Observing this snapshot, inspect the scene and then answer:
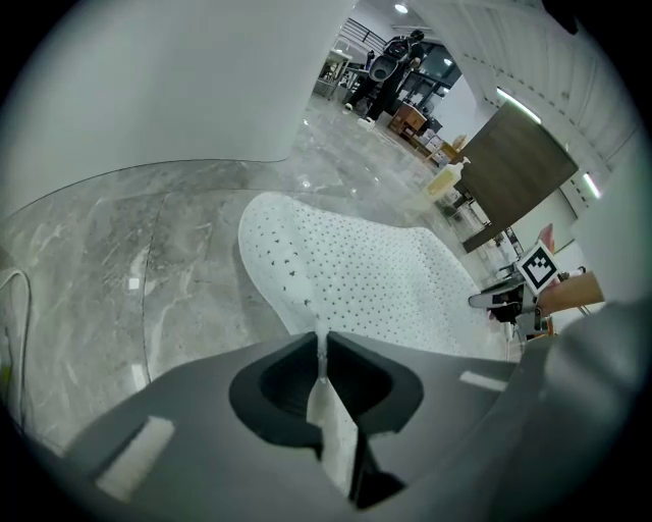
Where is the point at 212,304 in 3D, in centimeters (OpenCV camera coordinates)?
(-12.9, 5.6, 15.2)

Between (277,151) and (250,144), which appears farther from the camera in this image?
(277,151)

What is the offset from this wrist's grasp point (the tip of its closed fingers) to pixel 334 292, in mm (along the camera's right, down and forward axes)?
(9, -3, 104)

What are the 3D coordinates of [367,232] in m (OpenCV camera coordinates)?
(0.093, -0.050, 0.310)

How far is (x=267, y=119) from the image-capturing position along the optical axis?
232mm

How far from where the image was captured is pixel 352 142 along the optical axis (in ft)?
2.243

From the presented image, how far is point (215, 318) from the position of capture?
0.147 metres

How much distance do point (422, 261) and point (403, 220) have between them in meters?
0.160

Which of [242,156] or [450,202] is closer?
[242,156]

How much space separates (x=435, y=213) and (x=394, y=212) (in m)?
0.423

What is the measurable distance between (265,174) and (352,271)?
0.271 m

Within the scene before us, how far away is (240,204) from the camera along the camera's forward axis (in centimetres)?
23.8

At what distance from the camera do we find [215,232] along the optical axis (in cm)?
19.5

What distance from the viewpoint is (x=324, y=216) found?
281 mm

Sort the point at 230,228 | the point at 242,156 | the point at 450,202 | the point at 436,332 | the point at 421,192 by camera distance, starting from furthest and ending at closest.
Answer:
the point at 450,202, the point at 421,192, the point at 242,156, the point at 436,332, the point at 230,228

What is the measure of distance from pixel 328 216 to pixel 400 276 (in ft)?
0.613

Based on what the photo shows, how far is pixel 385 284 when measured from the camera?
0.259 metres

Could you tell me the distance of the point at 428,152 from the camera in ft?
11.362

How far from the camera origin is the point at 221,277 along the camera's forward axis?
0.171m

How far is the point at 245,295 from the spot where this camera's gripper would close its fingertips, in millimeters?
122

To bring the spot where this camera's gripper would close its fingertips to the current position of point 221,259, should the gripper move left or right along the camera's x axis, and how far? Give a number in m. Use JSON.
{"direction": "left", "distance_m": 0.141}

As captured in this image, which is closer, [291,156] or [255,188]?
[255,188]

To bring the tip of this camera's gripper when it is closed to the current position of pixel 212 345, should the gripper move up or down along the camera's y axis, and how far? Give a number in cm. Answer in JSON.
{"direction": "down", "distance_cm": 4.3}

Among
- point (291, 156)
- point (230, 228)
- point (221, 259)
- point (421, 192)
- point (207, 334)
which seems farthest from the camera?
point (421, 192)

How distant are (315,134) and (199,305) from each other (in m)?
0.702

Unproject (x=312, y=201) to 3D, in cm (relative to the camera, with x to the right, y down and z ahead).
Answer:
(-2.2, -11.7, 31.1)

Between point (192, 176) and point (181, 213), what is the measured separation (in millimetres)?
98
